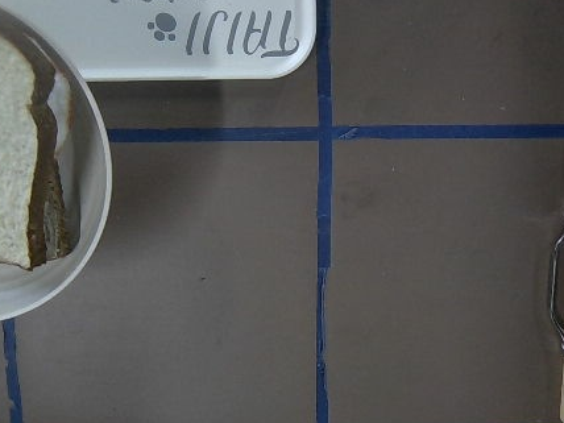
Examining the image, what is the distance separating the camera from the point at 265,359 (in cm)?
47.6

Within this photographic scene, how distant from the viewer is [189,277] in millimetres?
468

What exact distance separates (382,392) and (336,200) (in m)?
0.16

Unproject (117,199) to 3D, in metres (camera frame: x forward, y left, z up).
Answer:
(0.461, 0.122, 0.009)

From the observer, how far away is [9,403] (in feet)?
1.60

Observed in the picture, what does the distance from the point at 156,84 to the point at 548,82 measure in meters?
0.29

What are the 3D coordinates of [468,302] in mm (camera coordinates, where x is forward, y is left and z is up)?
(465, -144, -70)

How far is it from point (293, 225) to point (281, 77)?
0.11m

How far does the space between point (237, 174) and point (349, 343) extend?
157mm

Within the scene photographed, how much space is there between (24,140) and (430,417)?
0.36 m

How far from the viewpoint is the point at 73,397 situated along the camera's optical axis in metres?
0.48

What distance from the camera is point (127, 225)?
46.4 centimetres

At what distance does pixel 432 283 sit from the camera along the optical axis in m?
0.46

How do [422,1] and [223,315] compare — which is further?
[223,315]

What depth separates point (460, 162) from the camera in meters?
0.45

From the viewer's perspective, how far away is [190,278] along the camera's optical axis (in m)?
0.47

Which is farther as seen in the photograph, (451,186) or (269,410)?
(269,410)

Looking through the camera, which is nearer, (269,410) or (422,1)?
(422,1)

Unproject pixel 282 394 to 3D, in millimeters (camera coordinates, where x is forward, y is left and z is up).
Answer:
(480, -1, -146)

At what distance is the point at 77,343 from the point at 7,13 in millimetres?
253

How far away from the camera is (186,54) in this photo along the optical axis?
0.44 metres
